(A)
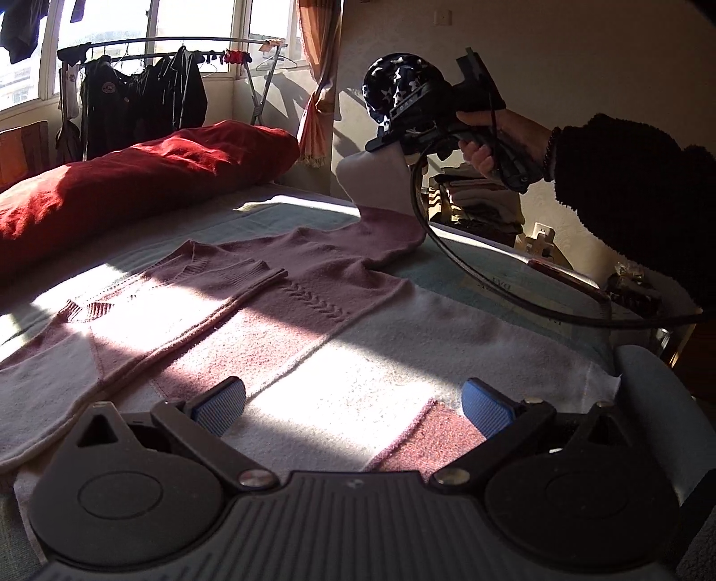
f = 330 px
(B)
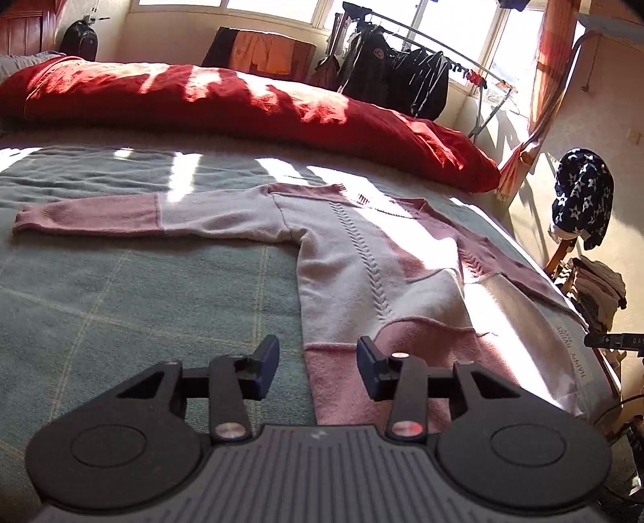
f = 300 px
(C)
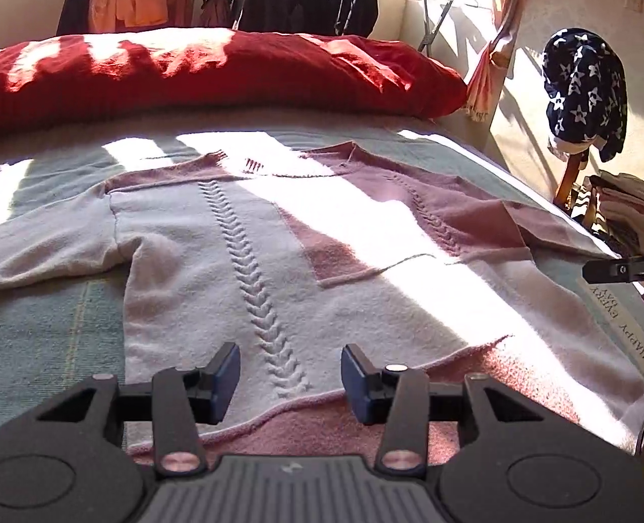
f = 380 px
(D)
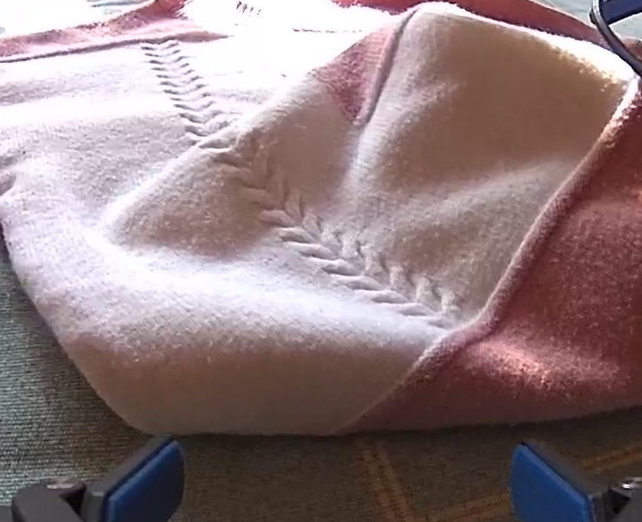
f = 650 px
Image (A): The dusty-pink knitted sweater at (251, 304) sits 32.0 centimeters from the camera.
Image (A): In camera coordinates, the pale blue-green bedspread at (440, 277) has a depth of 42.7 centimeters.
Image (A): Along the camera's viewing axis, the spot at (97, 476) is 4.7 centimeters out.
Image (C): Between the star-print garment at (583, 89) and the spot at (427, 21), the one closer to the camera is the star-print garment at (583, 89).
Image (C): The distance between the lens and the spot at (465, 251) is 37.9 centimeters.
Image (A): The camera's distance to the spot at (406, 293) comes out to 37.0 centimeters.
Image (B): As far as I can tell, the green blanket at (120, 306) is 23.6 centimeters from the camera.
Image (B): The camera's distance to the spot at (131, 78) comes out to 59.1 centimeters.
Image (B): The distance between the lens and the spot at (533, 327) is 39.9 centimeters.
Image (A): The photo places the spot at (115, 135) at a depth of 99.4 centimeters.
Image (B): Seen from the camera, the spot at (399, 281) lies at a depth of 38.3 centimeters.
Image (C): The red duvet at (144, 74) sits 56.6 centimeters from the camera.
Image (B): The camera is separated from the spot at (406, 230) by 50.9 centimeters.
